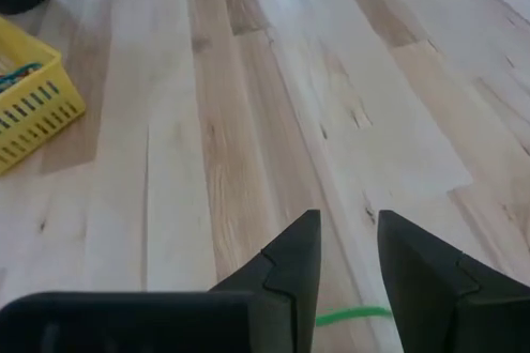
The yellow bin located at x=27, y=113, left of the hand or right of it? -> left
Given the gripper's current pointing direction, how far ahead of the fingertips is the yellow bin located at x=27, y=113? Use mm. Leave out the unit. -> 169
